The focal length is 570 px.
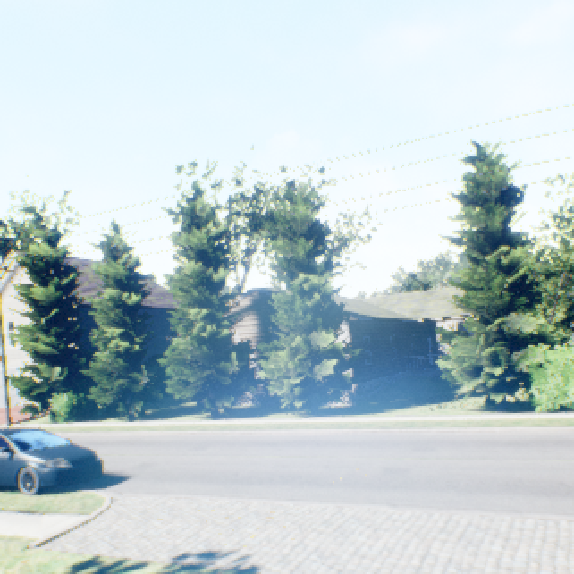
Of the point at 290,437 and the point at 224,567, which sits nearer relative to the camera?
the point at 224,567

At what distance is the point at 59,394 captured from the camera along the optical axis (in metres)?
33.1

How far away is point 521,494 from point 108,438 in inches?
729

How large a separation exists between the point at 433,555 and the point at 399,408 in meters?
18.8

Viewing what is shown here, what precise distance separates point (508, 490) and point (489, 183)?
14659 mm

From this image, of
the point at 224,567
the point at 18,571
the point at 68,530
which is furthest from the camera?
the point at 68,530

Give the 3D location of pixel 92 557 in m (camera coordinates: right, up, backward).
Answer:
(-3.32, -4.63, -9.42)

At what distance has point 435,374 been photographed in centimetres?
3738

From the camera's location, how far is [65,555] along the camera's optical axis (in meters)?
9.64

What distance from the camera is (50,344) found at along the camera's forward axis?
33.5 m

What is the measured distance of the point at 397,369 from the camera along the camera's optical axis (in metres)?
36.7

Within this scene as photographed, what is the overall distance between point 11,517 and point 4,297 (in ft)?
115

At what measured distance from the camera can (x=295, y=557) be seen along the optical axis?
8483 mm

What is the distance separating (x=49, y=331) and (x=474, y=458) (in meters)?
27.4

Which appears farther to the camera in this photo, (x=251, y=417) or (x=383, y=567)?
(x=251, y=417)

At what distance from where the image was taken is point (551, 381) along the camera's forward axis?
2084 centimetres

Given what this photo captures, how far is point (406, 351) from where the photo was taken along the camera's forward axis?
38974 mm

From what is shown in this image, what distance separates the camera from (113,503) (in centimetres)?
1284

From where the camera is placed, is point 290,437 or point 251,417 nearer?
point 290,437

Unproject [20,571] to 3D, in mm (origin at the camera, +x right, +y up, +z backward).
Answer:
(-4349, -4664, -9041)

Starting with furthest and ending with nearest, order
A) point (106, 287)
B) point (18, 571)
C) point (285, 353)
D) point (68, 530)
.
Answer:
1. point (106, 287)
2. point (285, 353)
3. point (68, 530)
4. point (18, 571)

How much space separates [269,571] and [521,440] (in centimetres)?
1091

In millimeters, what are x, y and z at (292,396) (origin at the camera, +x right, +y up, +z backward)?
(260, -5115, -25960)
